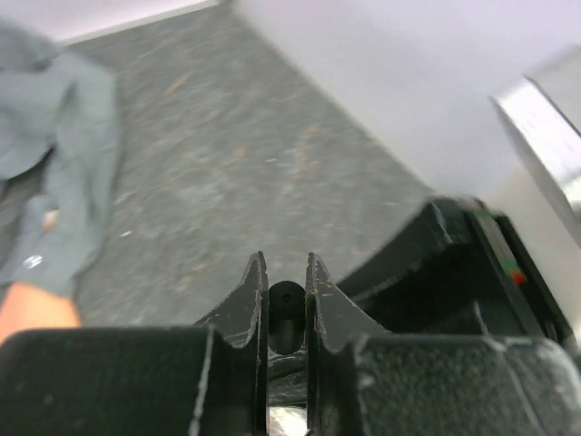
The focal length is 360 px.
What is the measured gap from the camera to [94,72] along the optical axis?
20.37 inches

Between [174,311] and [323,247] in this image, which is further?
[323,247]

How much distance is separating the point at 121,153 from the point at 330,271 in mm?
367

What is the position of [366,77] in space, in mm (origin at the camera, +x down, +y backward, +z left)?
(-290, -726, -144)

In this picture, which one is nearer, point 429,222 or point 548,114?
point 548,114

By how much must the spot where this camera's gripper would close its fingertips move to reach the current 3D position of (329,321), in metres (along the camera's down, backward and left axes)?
(0.005, 0.066, -0.009)

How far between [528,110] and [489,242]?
1.95 inches

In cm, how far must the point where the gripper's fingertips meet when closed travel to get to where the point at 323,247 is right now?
42.8

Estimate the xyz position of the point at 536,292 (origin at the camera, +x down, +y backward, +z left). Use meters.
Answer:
(0.023, -0.110, -0.075)

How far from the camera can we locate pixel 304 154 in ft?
2.146

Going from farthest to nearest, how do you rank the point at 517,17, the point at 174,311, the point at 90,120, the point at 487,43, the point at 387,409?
the point at 487,43 → the point at 517,17 → the point at 90,120 → the point at 174,311 → the point at 387,409

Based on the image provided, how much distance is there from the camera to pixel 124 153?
53.7 centimetres

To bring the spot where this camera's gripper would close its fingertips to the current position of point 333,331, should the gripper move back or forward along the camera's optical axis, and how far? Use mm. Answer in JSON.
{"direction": "back", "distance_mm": 73}

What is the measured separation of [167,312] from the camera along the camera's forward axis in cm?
45.2

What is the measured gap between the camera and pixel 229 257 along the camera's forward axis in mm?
514

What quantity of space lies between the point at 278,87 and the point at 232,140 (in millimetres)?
179

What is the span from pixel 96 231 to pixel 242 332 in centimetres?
44.1

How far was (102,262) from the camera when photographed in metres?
0.455

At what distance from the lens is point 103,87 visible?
1.681ft

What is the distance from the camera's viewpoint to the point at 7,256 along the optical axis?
42.3 centimetres

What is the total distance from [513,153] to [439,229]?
24.69 inches

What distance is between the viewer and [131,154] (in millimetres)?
540

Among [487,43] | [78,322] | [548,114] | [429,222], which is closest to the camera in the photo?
[548,114]

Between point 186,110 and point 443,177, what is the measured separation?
52.6 centimetres

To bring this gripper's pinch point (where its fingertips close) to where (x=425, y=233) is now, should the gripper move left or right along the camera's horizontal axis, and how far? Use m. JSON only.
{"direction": "right", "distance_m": 0.049}

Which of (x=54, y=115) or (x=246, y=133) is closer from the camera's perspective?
(x=54, y=115)

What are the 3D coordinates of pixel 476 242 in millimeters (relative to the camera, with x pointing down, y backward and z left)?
(8, -122, -62)
